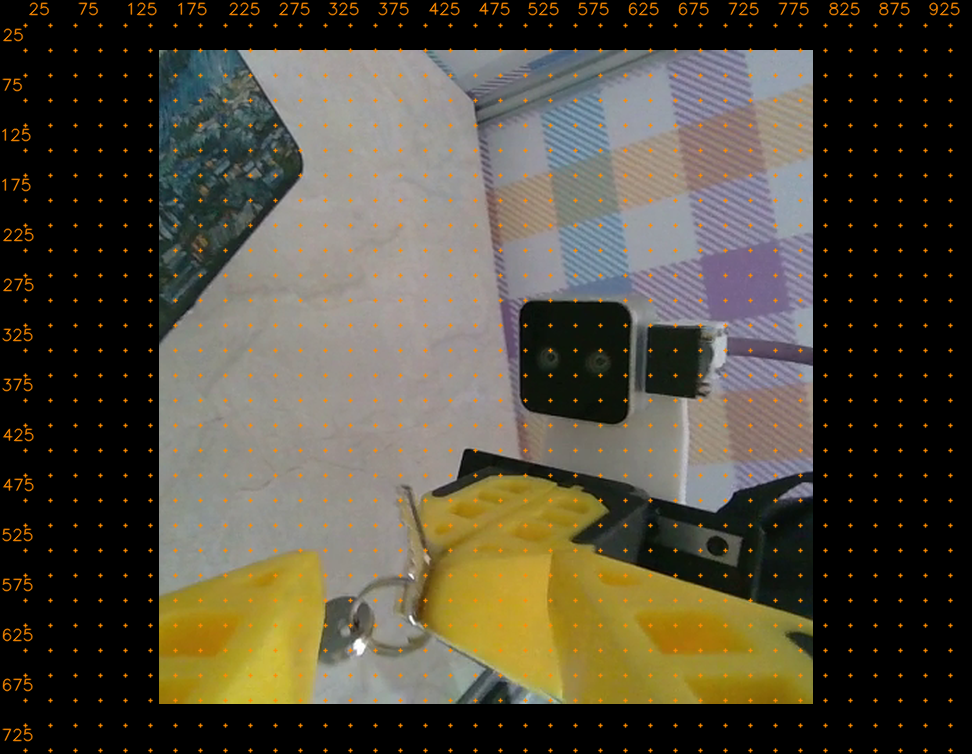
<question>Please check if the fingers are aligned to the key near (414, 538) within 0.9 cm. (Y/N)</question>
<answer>N.</answer>
